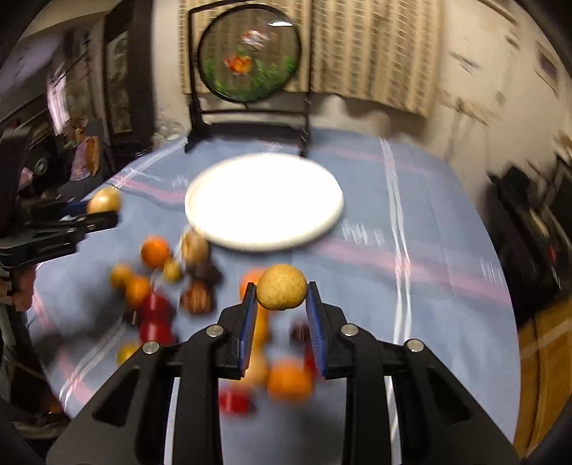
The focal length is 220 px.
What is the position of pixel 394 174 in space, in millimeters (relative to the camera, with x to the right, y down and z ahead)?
(255, -135, 444)

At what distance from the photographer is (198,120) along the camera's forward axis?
579 mm

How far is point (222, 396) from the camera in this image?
14.3 cm

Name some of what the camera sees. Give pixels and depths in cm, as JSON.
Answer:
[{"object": "small tan round fruit", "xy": [282, 287], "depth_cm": 10.8}]

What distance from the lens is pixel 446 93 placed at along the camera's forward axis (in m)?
0.707

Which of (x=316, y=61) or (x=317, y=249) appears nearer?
(x=317, y=249)

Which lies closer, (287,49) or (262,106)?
(287,49)

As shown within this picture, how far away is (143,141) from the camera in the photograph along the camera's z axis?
1.313m

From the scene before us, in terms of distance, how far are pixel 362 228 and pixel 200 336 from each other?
0.299 m

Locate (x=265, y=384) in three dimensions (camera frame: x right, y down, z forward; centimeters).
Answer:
(-1.5, 12.9, 15.5)

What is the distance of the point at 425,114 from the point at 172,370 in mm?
1135

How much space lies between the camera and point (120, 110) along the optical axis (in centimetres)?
118.4

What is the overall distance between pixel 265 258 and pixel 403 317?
0.625ft

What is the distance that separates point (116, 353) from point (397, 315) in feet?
1.086

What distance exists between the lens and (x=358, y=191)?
397mm

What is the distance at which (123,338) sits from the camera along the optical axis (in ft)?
0.617

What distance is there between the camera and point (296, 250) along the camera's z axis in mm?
296

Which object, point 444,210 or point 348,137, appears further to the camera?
point 348,137
